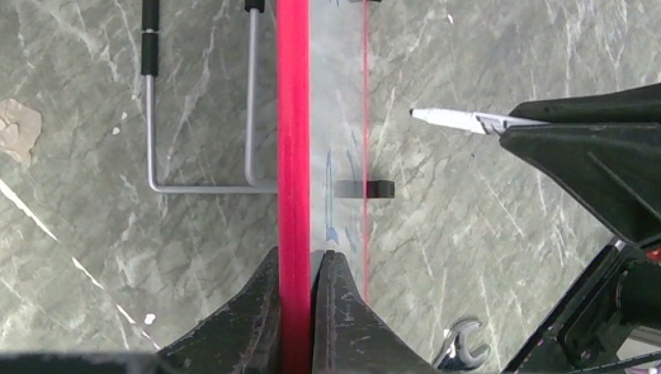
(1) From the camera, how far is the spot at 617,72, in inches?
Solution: ~21.9 in
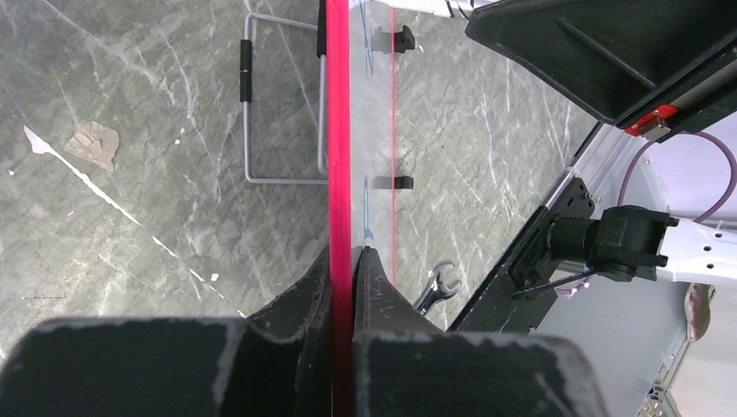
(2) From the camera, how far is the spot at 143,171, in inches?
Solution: ~12.0 in
